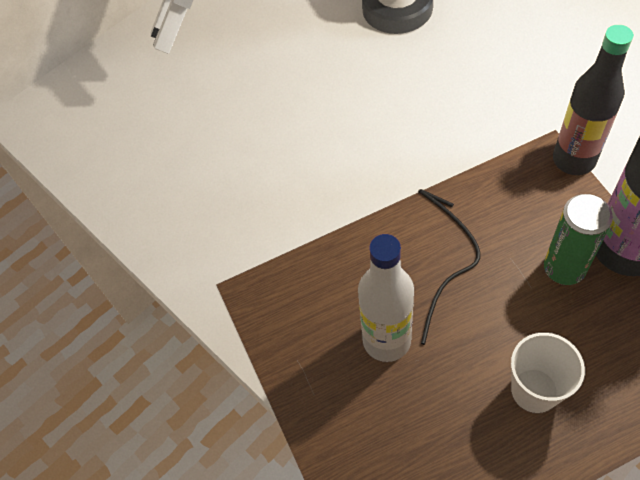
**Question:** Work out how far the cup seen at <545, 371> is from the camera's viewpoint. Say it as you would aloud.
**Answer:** Eighty-five centimetres.

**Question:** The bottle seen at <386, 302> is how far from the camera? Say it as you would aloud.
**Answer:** Seventy-five centimetres.

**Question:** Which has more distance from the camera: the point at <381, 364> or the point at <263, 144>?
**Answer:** The point at <263, 144>.

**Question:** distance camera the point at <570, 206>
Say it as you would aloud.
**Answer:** Eighty-two centimetres.

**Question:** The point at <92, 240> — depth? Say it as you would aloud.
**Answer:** One hundred fifty-one centimetres.

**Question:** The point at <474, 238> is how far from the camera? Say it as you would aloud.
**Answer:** Ninety-five centimetres.

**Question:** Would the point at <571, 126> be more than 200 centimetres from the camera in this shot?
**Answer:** No.

